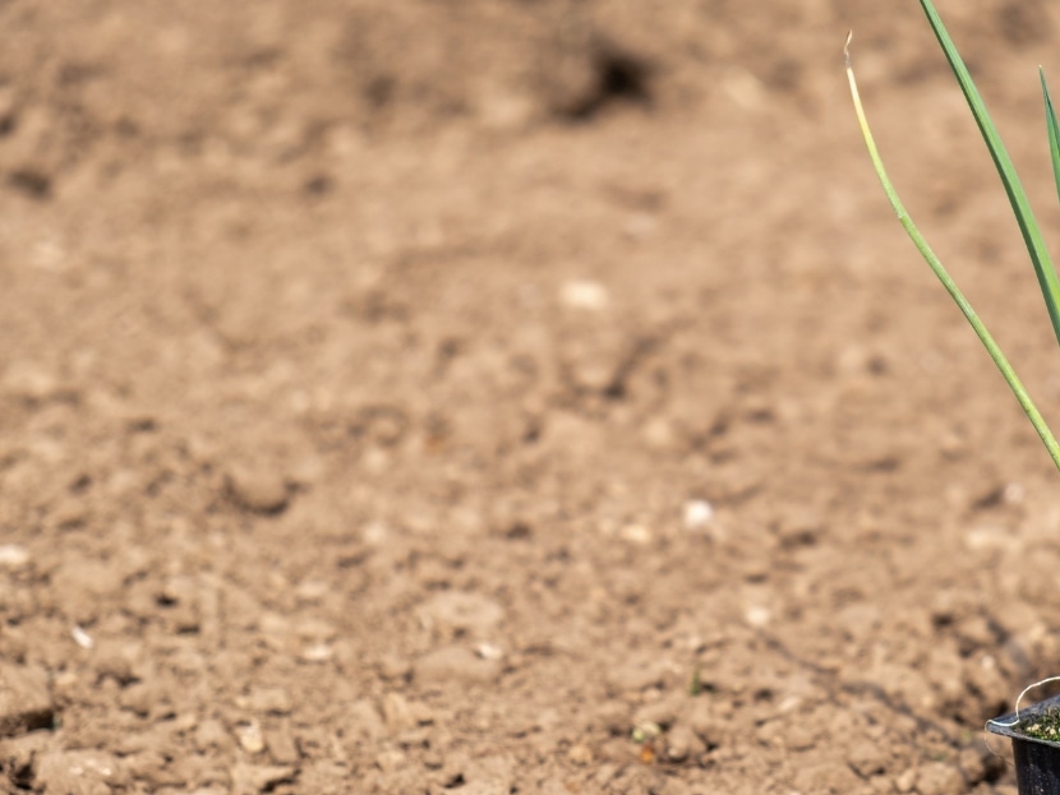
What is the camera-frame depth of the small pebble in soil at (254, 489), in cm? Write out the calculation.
Edge pixels: (225, 483), (289, 496)
Actual size across the view: about 2.1 cm
Size in the image = sqrt((289 - 225)^2 + (496 - 483)^2) = 65 px
Focal length: about 5010 px
Depth = focal length * actual size / size in the image = 5010 * 2.1 / 65 = 161.9 cm
